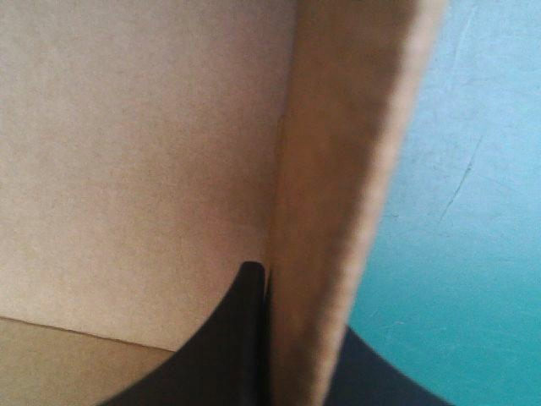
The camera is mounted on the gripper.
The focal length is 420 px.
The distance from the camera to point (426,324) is 20.5 cm.
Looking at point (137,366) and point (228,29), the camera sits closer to point (228,29).
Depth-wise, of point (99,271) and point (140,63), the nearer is point (140,63).
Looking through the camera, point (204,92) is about 18.2 cm away.
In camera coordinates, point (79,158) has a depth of 19.4 cm.
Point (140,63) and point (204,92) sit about 3.0 cm from each other.
